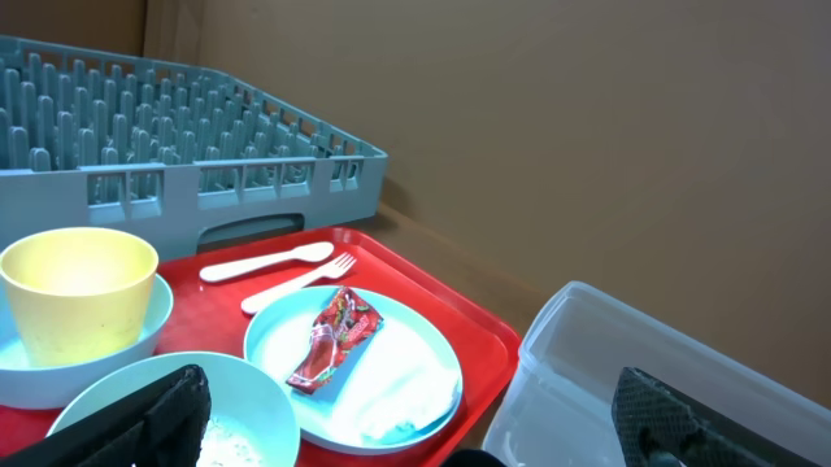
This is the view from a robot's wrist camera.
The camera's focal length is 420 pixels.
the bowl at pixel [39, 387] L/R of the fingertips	Left
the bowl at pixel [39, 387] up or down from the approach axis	Down
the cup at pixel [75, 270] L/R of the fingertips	Left
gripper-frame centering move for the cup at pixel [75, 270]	Left 22 cm, down 6 cm
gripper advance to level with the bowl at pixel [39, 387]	10 cm
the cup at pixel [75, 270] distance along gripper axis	16 cm
